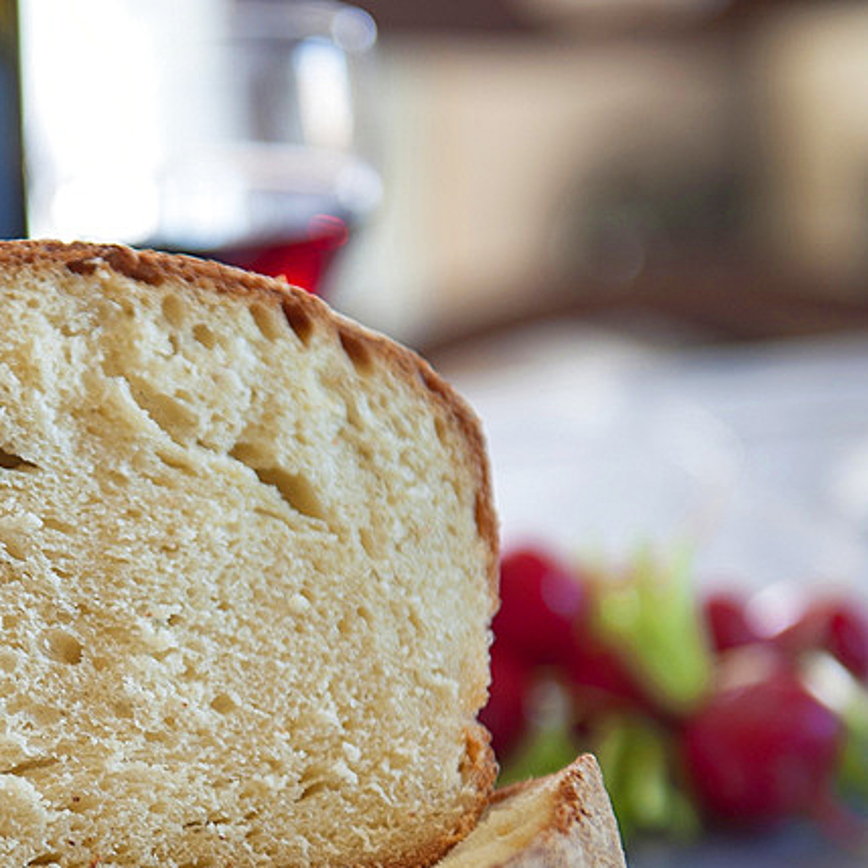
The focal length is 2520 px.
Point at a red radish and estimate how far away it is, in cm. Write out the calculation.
Pixel: (761, 749)
Opposite edges: (694, 787), (832, 710)
Apparent size = √((832 - 694)² + (787 - 710)²) = 158 px
Real size ≈ 3.6 cm
Depth = focal length · real size / apparent size = 2520 · 3.6 / 158 = 57.4 cm
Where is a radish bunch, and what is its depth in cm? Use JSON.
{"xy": [692, 696], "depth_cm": 60.1}
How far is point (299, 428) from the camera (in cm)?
44.1
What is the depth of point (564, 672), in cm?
61.8
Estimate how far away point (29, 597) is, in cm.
43.0
